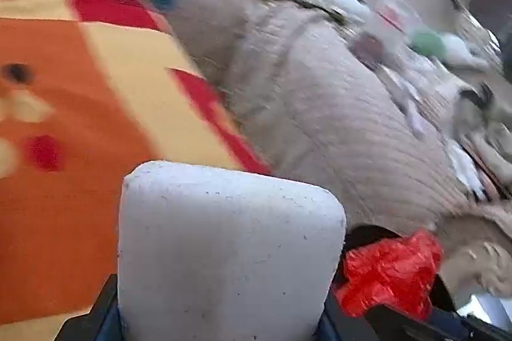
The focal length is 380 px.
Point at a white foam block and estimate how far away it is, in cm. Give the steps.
Position in the image: (227, 259)
Edges: (119, 286), (319, 318)
Size in the image = √((319 - 119)² + (318 - 286)²) = 203 px
Actual size ≈ 5.4 cm
Depth = focal length · actual size / size in the image = 380 · 5.4 / 203 = 10.1 cm
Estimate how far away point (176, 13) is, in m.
1.025
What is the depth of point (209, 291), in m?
0.096
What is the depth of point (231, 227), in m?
0.091
